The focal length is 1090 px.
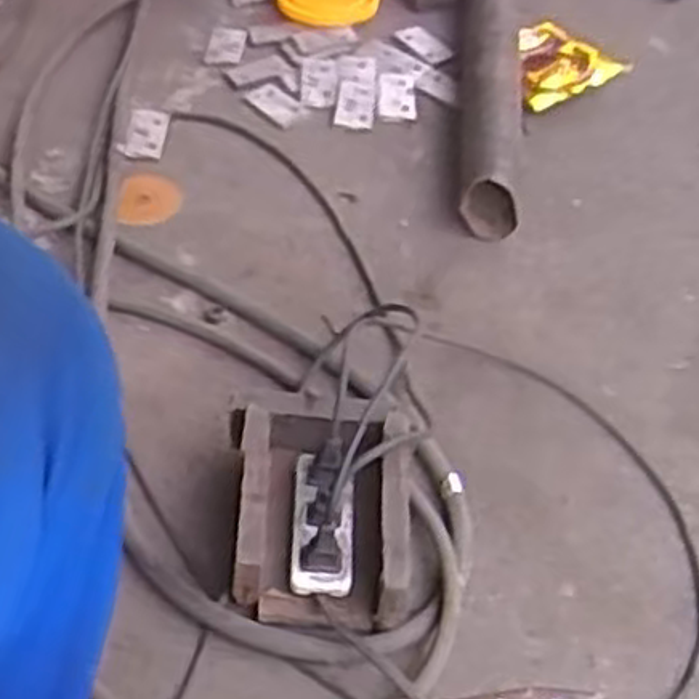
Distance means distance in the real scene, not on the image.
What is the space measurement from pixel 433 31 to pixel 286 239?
353 millimetres

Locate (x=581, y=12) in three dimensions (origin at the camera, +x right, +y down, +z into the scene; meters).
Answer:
(0.246, -0.358, 1.232)

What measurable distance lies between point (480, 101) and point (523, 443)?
1.200 ft

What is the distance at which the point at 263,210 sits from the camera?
102.9cm

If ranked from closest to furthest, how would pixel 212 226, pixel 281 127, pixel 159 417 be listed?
pixel 159 417
pixel 212 226
pixel 281 127

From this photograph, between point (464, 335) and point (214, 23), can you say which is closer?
point (464, 335)

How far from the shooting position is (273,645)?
2.401ft

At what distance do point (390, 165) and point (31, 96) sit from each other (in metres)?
0.377

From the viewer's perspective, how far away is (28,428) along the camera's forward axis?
33.2cm

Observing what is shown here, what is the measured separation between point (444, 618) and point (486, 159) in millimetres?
442

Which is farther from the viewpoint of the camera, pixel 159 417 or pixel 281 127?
pixel 281 127

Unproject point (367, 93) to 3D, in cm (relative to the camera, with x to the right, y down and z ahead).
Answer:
(1.7, -25.8, 115.1)

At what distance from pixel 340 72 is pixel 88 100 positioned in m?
0.259

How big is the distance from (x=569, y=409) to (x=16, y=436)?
2.051 ft

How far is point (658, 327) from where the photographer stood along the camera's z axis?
3.101 ft

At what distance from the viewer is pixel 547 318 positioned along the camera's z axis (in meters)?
0.964

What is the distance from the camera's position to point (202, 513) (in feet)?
2.617

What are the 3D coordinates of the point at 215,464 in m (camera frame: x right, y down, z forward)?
(-0.103, 0.088, 0.834)

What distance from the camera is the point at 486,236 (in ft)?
3.316

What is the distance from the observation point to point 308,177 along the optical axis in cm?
106.8

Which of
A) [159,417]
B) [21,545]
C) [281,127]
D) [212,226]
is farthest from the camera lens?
[281,127]

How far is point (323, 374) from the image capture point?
0.904m

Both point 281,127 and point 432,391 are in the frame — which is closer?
point 432,391
